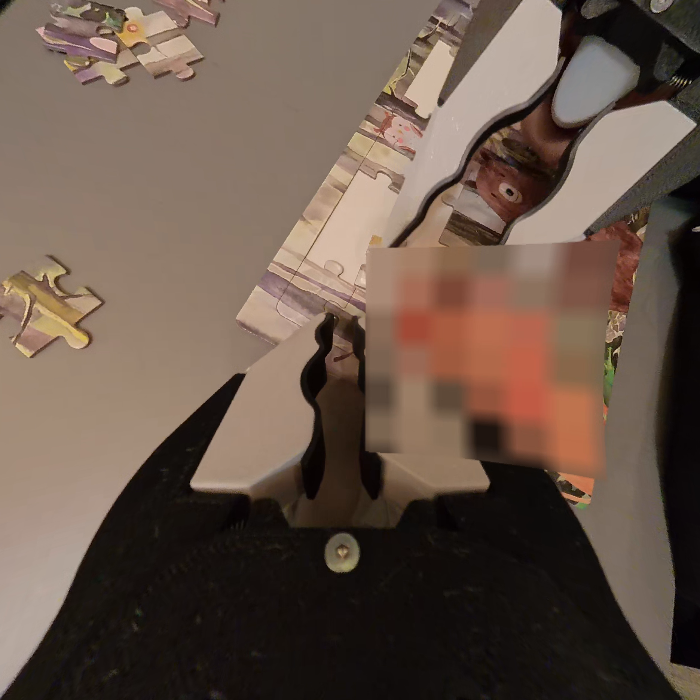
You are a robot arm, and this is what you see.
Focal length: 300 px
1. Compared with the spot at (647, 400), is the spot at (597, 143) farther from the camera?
Nope.
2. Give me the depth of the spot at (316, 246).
Roughly 163 mm.
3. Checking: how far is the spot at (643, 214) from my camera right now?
Roughly 232 mm.
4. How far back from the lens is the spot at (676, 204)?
Roughly 245 mm.
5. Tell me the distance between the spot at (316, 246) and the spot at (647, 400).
Roughly 232 mm.
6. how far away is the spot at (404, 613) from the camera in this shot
Roughly 44 mm.
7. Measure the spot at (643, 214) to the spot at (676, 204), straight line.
Roughly 43 mm.
